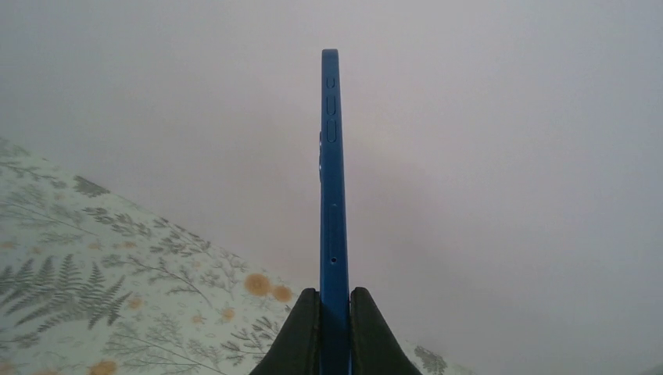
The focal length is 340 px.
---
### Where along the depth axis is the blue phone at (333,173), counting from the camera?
111mm

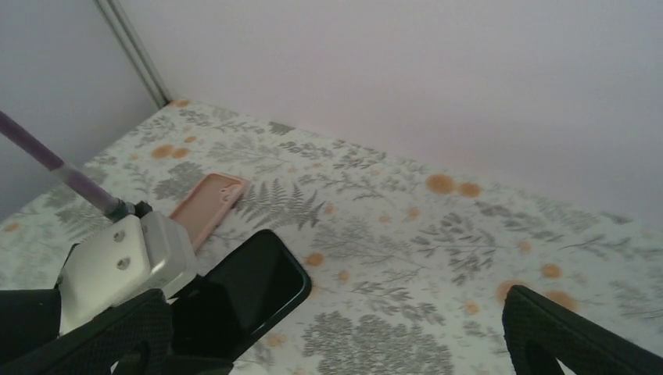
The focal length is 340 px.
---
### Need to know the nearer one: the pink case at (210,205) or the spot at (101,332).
the spot at (101,332)

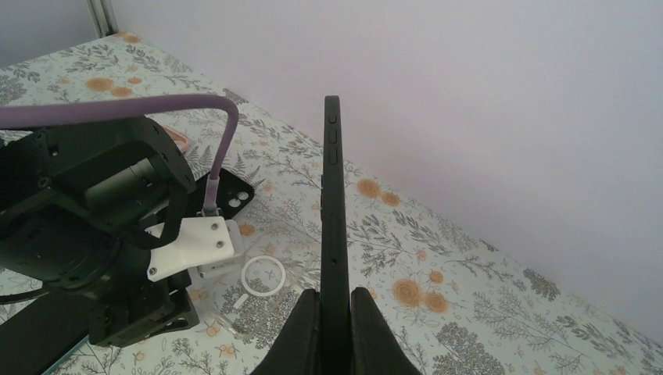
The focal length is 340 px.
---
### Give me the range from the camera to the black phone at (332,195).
118mm

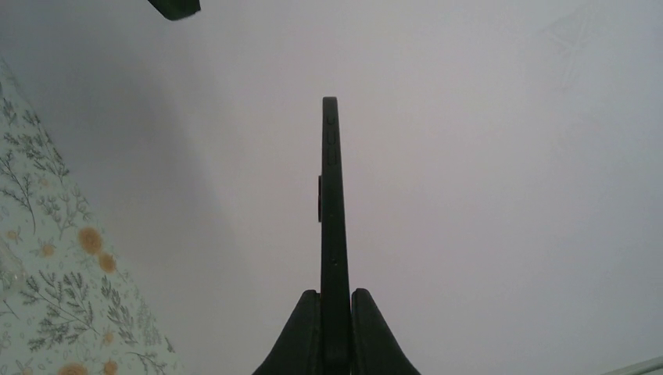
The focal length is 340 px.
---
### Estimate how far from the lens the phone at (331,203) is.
115mm

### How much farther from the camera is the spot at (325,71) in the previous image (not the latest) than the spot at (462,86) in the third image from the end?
106mm

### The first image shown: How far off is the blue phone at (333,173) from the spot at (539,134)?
321mm

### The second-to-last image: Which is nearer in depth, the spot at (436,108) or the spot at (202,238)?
the spot at (202,238)

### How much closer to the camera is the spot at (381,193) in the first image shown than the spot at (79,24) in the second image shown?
178mm

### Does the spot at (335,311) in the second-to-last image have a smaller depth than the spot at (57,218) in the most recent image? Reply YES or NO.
YES

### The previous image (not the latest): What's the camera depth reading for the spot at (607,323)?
487mm

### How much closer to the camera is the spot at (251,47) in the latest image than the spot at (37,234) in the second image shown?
68mm

